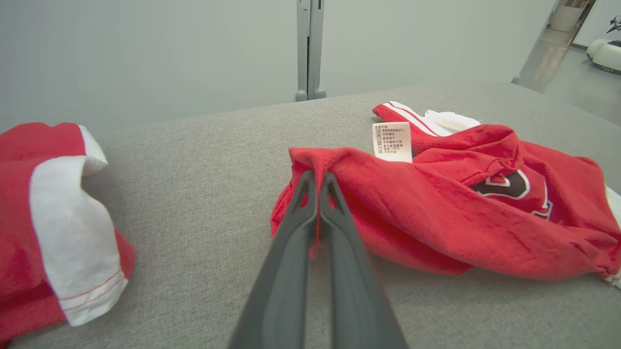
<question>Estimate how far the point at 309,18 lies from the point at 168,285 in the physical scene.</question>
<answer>Around 27.7 in</answer>
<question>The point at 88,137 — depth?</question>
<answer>Around 8.8 in</answer>
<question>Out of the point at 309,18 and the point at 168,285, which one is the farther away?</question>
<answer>The point at 309,18</answer>
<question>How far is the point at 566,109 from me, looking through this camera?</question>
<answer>Around 17.8 in</answer>
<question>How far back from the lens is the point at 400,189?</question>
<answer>Around 5.5 in</answer>
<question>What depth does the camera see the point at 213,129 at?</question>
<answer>Around 13.0 in</answer>
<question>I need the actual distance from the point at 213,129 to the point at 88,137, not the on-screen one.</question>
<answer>Around 5.4 in</answer>
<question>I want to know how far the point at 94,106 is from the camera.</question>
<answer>Around 22.9 in</answer>
